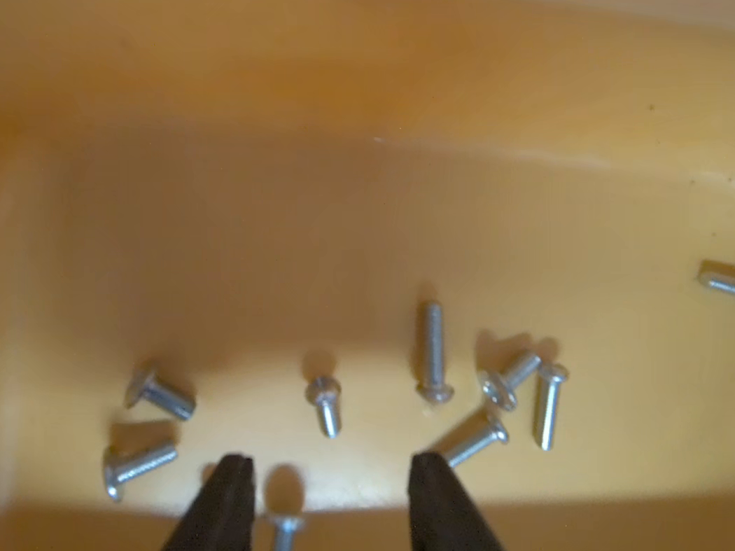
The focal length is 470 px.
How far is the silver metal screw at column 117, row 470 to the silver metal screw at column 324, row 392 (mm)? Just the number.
52

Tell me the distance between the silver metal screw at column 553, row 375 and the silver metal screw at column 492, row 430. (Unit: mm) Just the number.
22

